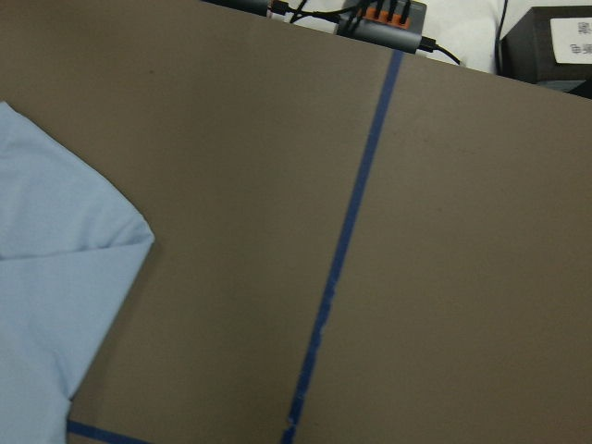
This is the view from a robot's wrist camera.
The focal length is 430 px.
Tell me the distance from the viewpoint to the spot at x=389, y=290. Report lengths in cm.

~38.0 centimeters

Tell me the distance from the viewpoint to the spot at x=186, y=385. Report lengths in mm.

~370 millimeters

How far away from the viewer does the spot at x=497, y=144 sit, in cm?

~39.5 centimeters

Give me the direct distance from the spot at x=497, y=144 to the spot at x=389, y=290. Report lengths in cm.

~16.8 centimeters

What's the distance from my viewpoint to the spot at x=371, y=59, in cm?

~40.2 centimeters

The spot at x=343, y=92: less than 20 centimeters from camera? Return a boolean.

False

